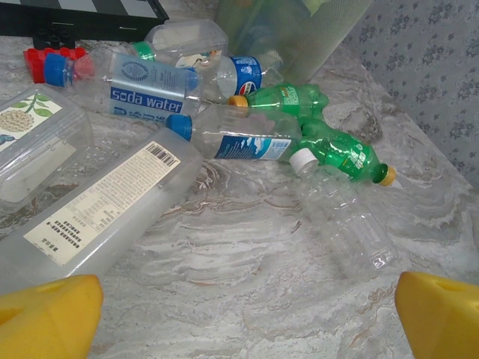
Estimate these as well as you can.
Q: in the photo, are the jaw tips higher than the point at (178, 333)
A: yes
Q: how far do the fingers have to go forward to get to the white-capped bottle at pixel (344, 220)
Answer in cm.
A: approx. 20.2 cm
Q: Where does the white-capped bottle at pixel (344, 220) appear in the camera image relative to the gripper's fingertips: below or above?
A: above
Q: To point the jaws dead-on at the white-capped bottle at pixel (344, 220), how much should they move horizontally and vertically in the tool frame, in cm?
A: 10.7 cm right, 10.6 cm down
